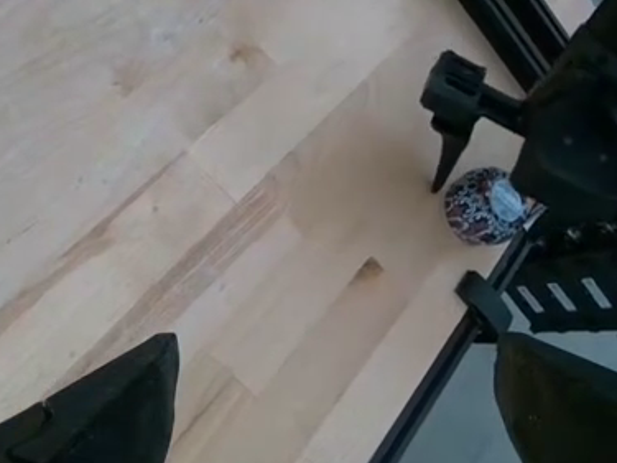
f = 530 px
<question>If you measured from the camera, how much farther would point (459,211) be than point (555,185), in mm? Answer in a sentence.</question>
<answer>The depth gap between point (555,185) and the farther point (459,211) is 81 mm.</answer>
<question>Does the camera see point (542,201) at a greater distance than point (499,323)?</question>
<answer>No.</answer>
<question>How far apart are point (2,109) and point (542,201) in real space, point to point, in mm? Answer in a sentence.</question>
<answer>The straight-line distance between point (2,109) and point (542,201) is 327 mm.</answer>
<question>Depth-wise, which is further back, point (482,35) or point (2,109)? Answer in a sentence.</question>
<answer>Depth comparison of point (482,35) and point (2,109): the farther is point (482,35).</answer>
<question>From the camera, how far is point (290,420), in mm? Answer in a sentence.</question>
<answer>The camera depth at point (290,420) is 327 mm.</answer>
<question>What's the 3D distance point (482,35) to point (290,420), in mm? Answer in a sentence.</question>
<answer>The straight-line distance between point (482,35) and point (290,420) is 378 mm.</answer>
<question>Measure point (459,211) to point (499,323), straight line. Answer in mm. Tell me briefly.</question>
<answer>Straight-line distance, point (459,211) to point (499,323): 94 mm.</answer>
